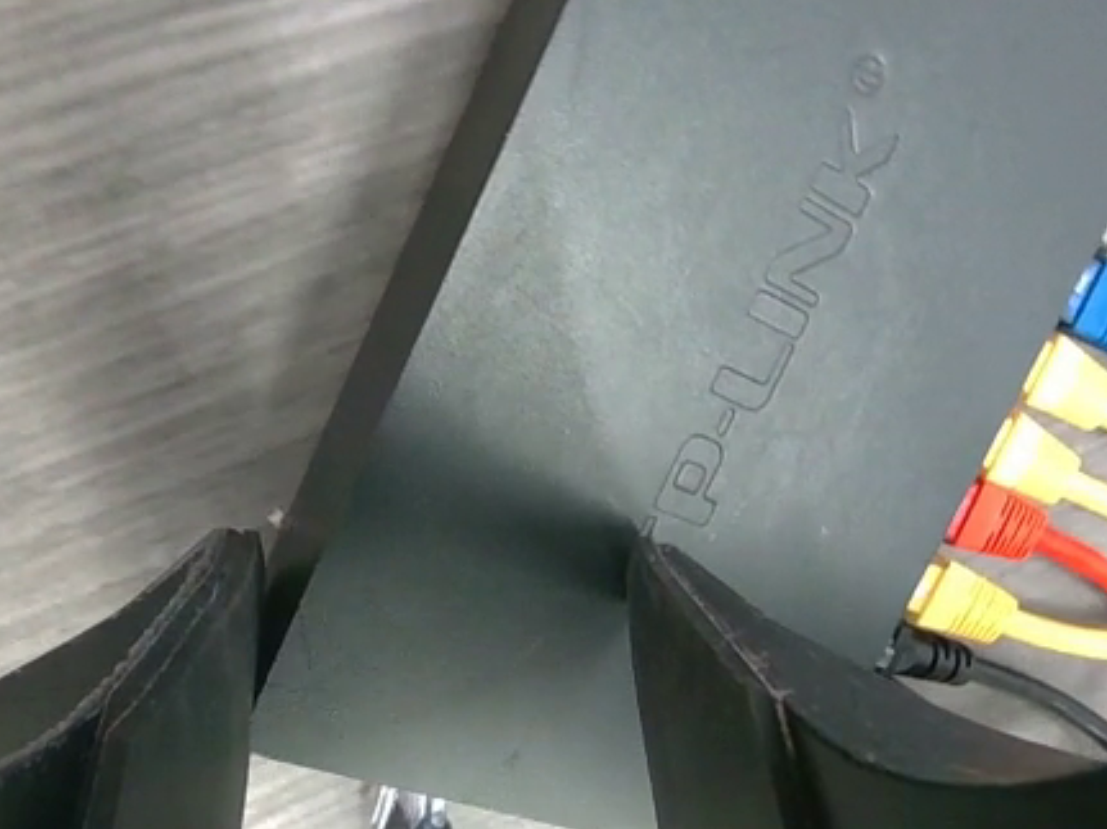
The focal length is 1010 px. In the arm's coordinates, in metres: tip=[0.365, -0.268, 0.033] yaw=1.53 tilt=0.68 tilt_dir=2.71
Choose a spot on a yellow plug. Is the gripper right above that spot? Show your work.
Yellow plug: at (954, 601)
Spot straight below the gripper: (452, 562)
Error right in the image ≈ 0.097 m
Error up in the image ≈ -0.020 m
Image right, in the arm's axes = (cos(yaw), sin(yaw)) = (cos(1.53), sin(1.53)) = (0.041, 0.999)
Image up, in the arm's axes = (-sin(yaw), cos(yaw)) = (-0.999, 0.041)
Move = error right × image right + error up × image up = 0.097 × (0.041, 0.999) + (-0.020) × (-0.999, 0.041) = (0.024, 0.096) m
Target = tip + move = (0.365, -0.268) + (0.024, 0.096) = (0.389, -0.172) m
Distance to move = √(0.024² + 0.096²) = 0.099 m
Lined up (within 0.02 m)? 0.099 ≥ 0.02, so no
